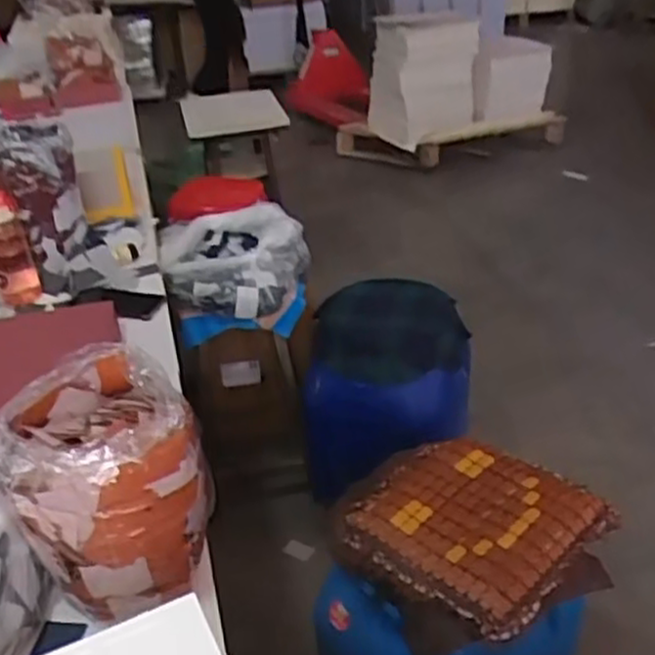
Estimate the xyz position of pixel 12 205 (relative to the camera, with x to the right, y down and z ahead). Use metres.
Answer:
(-0.588, -0.226, 1.454)

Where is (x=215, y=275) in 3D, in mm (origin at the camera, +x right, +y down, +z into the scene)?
(-228, -105, 1578)

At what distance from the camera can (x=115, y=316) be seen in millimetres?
1370

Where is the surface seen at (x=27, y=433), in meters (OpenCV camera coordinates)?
(-0.322, 0.114, 0.824)

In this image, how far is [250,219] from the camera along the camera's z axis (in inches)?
68.53

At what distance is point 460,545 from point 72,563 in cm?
51.7

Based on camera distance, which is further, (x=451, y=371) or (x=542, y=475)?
(x=451, y=371)

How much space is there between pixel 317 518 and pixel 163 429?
1173mm

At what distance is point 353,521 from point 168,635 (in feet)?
1.713

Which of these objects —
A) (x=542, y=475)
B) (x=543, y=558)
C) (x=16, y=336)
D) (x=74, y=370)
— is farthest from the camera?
(x=16, y=336)

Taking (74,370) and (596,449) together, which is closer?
(74,370)

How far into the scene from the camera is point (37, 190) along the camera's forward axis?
1.512 m

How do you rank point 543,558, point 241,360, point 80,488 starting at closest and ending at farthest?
point 80,488, point 543,558, point 241,360

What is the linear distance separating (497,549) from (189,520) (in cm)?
44.2

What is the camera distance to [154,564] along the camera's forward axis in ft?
2.563

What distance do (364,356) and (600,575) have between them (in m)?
0.631

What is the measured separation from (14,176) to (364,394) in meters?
0.808

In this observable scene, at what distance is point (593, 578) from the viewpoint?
41.19 inches

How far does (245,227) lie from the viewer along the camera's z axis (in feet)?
5.768

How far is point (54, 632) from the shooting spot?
0.806m

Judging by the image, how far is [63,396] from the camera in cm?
85.6

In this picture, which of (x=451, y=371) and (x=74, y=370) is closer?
(x=74, y=370)

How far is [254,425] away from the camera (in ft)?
6.673
